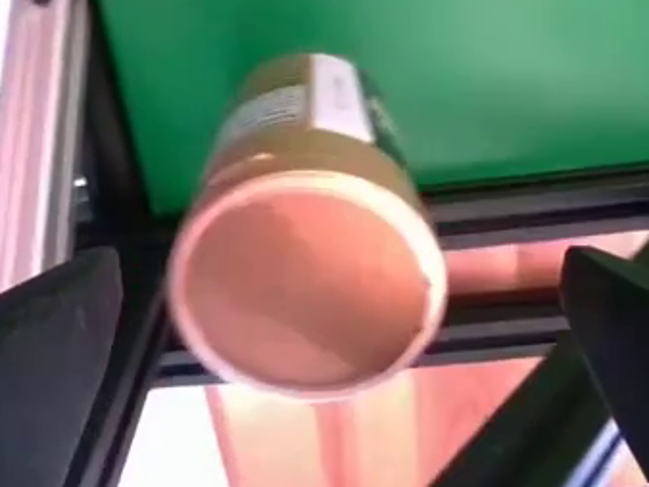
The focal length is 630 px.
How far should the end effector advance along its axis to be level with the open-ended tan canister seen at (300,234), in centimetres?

1.7 cm or so.

